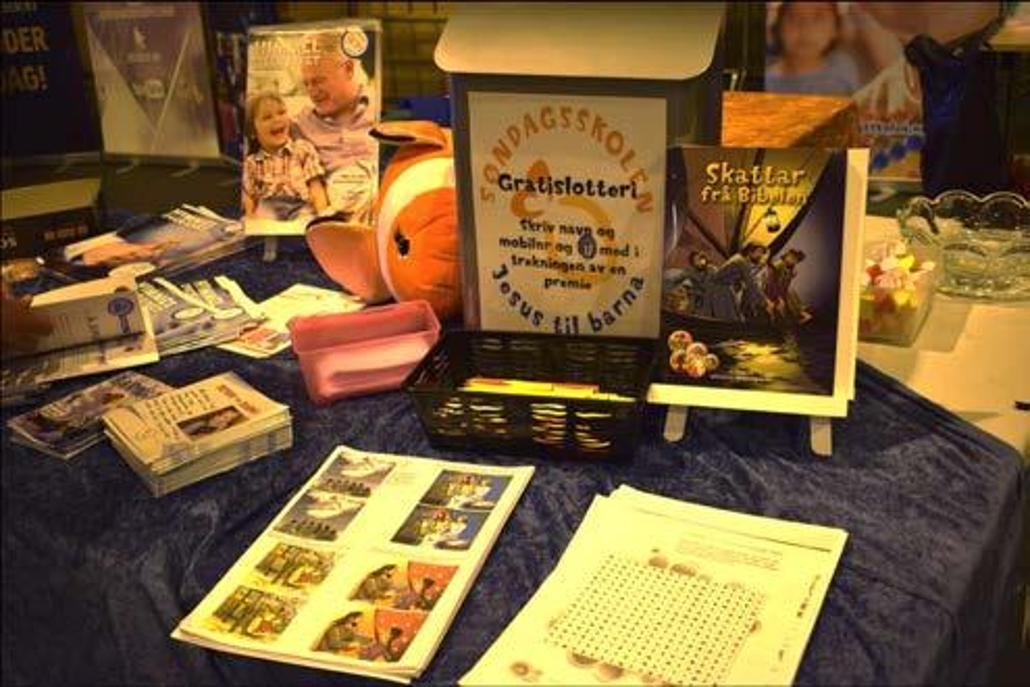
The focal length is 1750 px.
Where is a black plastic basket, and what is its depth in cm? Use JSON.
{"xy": [533, 411], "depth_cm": 189.5}
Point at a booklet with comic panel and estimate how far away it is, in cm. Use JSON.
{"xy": [762, 280], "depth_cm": 192.7}
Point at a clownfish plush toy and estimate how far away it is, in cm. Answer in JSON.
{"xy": [402, 227], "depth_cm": 220.3}
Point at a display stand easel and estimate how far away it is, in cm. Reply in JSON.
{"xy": [812, 429], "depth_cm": 191.2}
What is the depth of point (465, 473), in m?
1.90
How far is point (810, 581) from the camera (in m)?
1.70
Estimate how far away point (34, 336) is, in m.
2.16
